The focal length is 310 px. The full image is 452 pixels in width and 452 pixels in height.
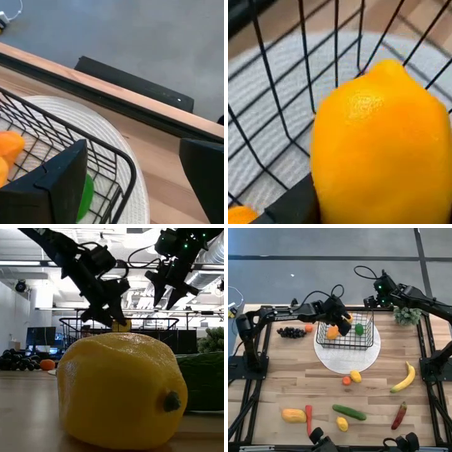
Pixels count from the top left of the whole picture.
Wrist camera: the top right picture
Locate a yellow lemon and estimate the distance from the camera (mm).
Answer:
[382, 185], 80 mm

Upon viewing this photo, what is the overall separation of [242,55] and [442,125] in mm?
208

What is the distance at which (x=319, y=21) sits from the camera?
286 millimetres

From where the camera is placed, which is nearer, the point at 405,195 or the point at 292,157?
the point at 405,195

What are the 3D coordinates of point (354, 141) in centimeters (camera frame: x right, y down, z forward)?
(0.4, 0.8, 8.2)

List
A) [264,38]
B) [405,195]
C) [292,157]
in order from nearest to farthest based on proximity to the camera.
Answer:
[405,195]
[292,157]
[264,38]

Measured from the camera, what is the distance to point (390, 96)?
8.6 cm

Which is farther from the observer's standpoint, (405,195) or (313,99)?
(313,99)

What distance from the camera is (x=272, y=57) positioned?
0.857 ft

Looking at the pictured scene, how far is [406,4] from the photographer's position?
1.035 ft

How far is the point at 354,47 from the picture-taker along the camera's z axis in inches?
11.07

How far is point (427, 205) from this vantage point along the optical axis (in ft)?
0.263

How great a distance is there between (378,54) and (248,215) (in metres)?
0.175

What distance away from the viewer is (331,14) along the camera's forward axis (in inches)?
11.51

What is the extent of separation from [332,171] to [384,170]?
1.4cm

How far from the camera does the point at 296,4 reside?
29.1 centimetres

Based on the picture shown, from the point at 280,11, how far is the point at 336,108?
22.0 centimetres

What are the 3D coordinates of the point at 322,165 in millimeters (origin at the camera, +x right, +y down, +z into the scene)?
(-5, 15, 87)
